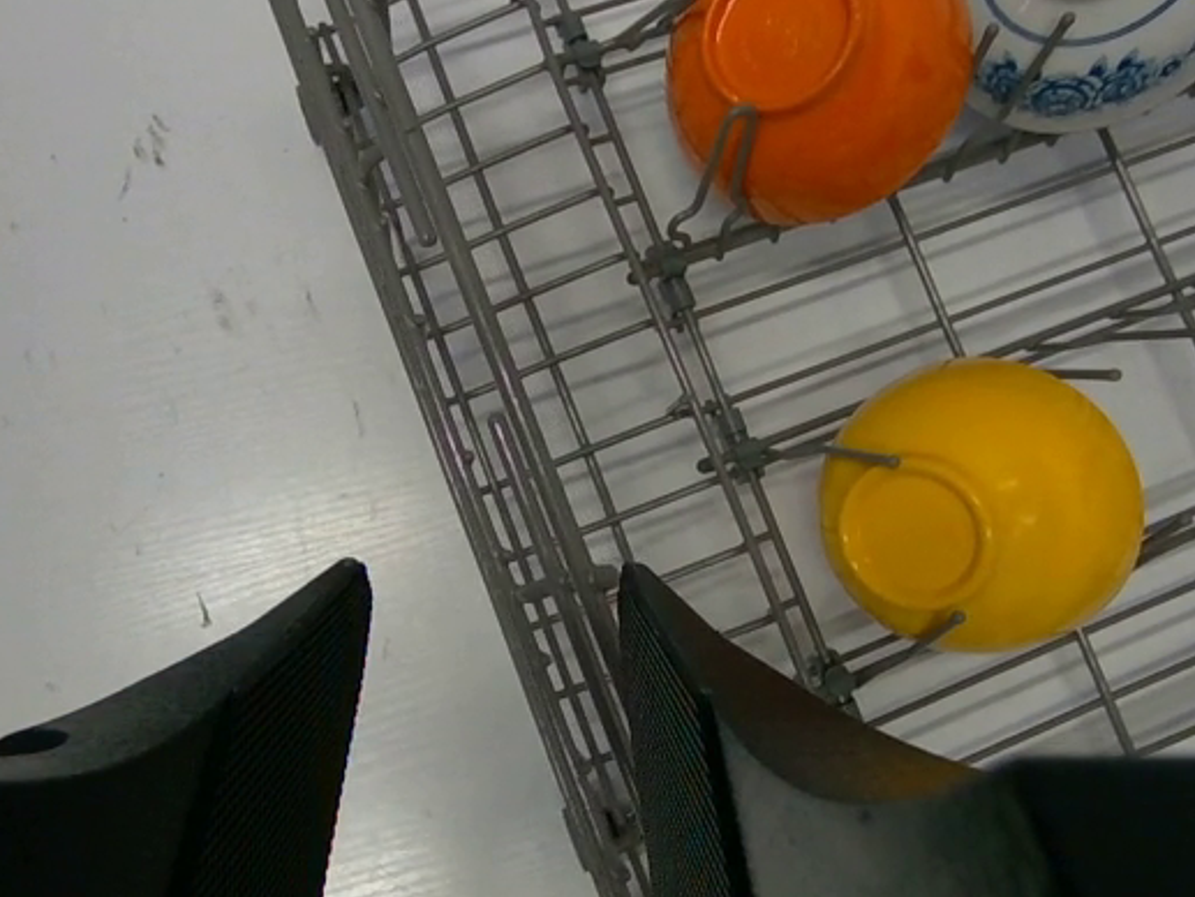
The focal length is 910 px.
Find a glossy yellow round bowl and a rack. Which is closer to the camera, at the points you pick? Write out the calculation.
Glossy yellow round bowl: at (1004, 523), depth ≈ 28.9 cm
Rack: at (639, 361), depth ≈ 40.8 cm
Compare the depths: 28.9 < 40.8
Closer to the camera: glossy yellow round bowl
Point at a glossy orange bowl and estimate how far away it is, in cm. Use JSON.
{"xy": [830, 26], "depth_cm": 30.7}
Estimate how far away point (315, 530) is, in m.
0.394
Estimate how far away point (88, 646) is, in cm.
38.1
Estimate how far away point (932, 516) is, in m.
0.298
